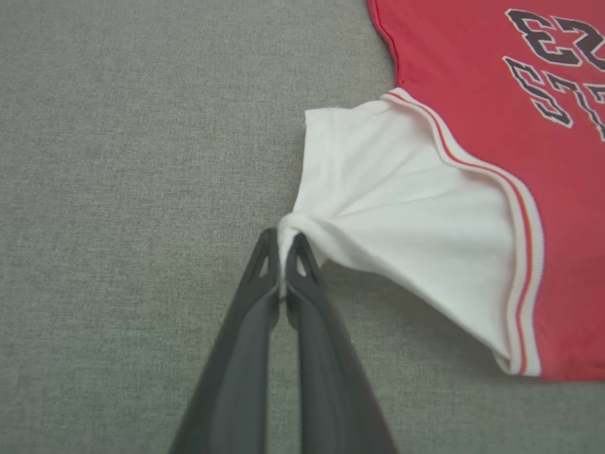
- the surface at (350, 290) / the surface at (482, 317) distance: 5.4 centimeters
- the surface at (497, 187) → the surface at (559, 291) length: 5.4 centimeters
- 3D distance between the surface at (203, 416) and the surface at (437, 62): 24.4 centimeters
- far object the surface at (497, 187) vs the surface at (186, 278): The surface at (497, 187)
